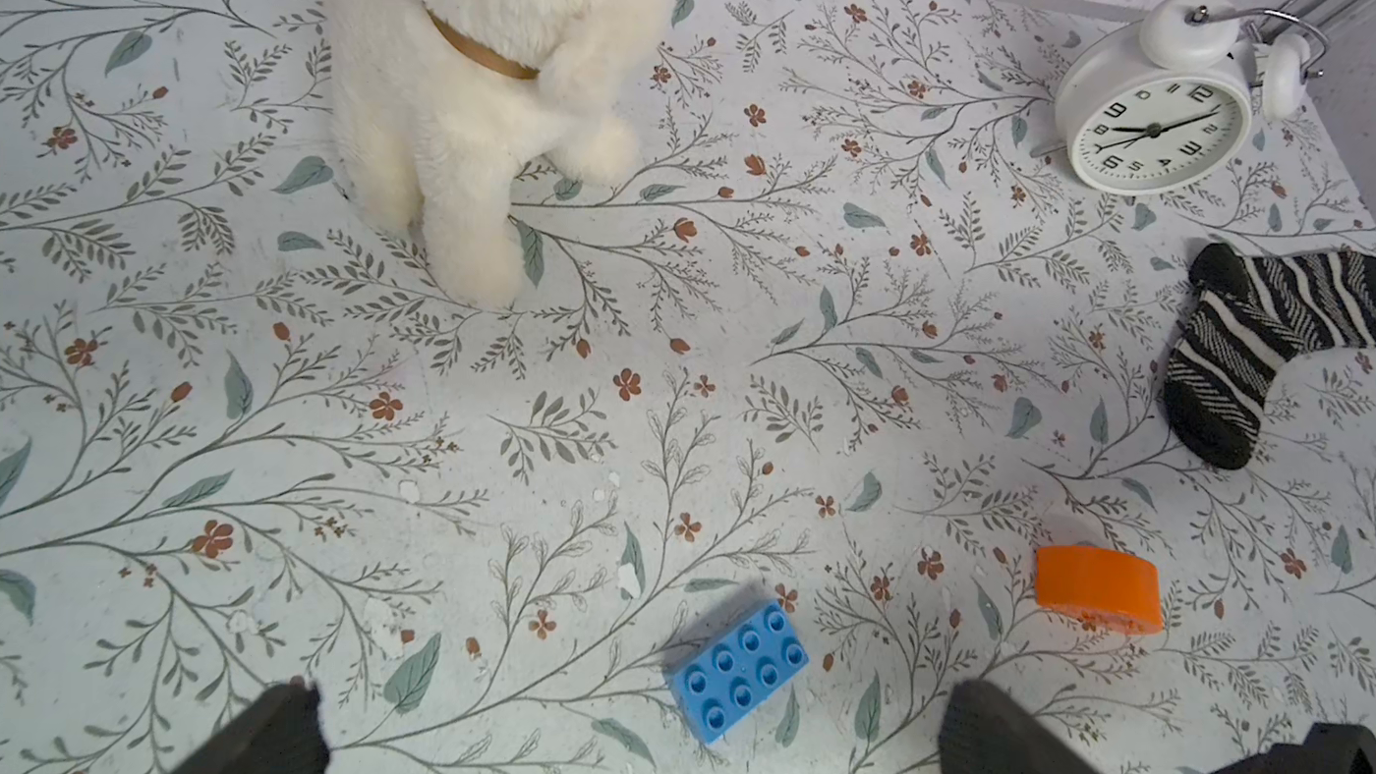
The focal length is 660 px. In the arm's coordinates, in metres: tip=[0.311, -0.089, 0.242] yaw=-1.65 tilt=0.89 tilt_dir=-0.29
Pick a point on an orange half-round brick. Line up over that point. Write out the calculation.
Orange half-round brick: pixel (1098, 588)
Where the gripper would land: (526, 662)
Offset right in the picture: about 0.304 m
Offset up in the picture: about 0.031 m
Picture right, in the arm's axes = (cos(yaw), sin(yaw)) = (cos(-1.65), sin(-1.65)) = (-0.079, -0.997)
Picture up, in the arm's axes = (-sin(yaw), cos(yaw)) = (0.997, -0.079)
Move = offset right * picture right + offset up * picture up = 0.304 * (-0.079, -0.997) + 0.031 * (0.997, -0.079) = (0.007, -0.306) m
New position = tip + move = (0.311, -0.089) + (0.007, -0.306) = (0.318, -0.395) m
Distance to move = sqrt(0.007^2 + (-0.306)^2) = 0.306 m
Lined up already (within 0.02 m)? 0.306 >= 0.02, so no
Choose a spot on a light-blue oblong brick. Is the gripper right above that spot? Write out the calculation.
Light-blue oblong brick: pixel (739, 670)
Where the gripper would land: (526, 662)
Offset right in the picture: about 0.099 m
Offset up in the picture: about -0.004 m
Picture right, in the arm's axes = (cos(yaw), sin(yaw)) = (cos(-1.65), sin(-1.65)) = (-0.079, -0.997)
Picture up, in the arm's axes = (-sin(yaw), cos(yaw)) = (0.997, -0.079)
Move = offset right * picture right + offset up * picture up = 0.099 * (-0.079, -0.997) + (-0.004) * (0.997, -0.079) = (-0.012, -0.098) m
New position = tip + move = (0.311, -0.089) + (-0.012, -0.098) = (0.299, -0.187) m
Distance to move = sqrt((-0.012)^2 + (-0.098)^2) = 0.099 m
Lined up (within 0.02 m)? 0.099 >= 0.02, so no
